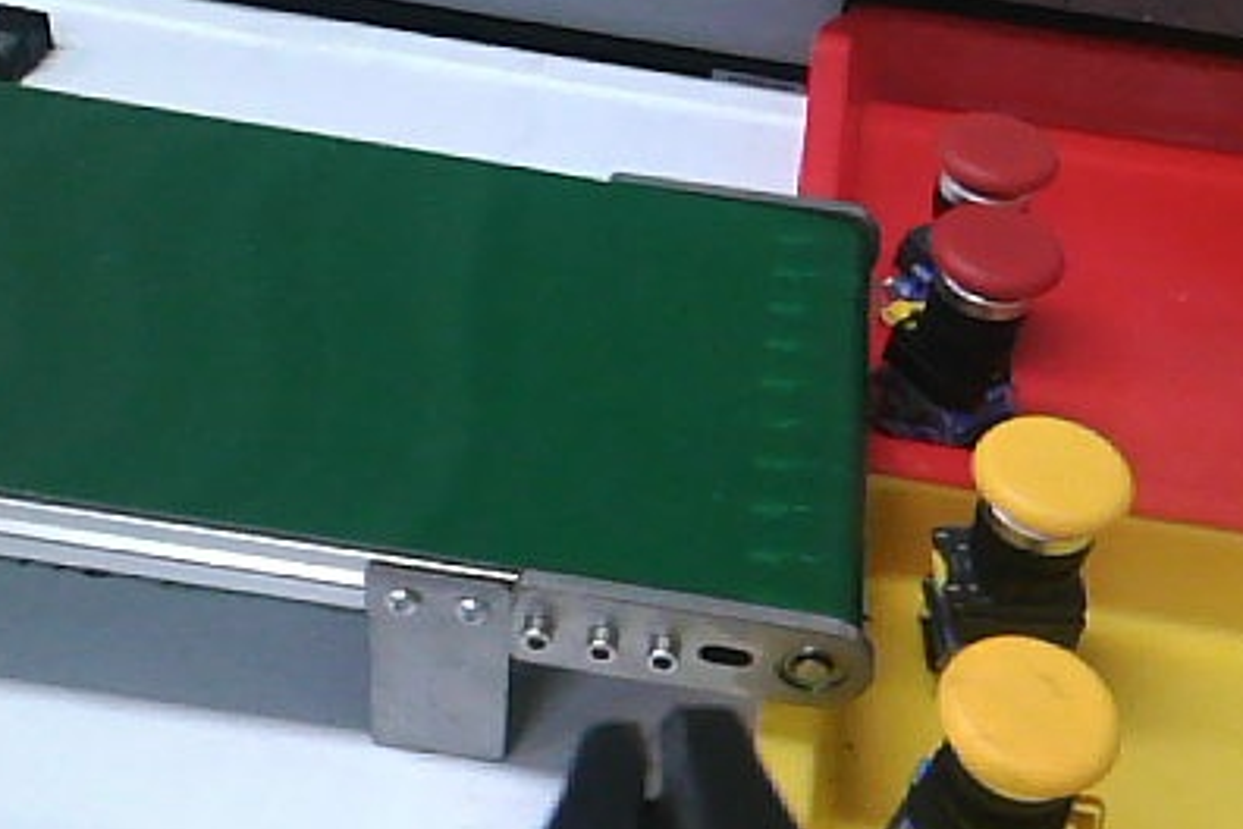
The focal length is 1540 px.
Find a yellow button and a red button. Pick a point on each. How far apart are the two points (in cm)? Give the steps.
Yellow button: at (1027, 717), depth ≈ 31.8 cm
Red button: at (999, 155), depth ≈ 46.1 cm
Offset in the image plane ≈ 14.2 cm
Depth offset = 46.1 − 31.8 = 14.3 cm
Distance = √(offset in the image plane² + depth offset²) = √(14.2² + 14.3²) = 20.2 cm
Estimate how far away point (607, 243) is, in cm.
42.6
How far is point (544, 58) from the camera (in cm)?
62.1
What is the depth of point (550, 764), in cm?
38.9
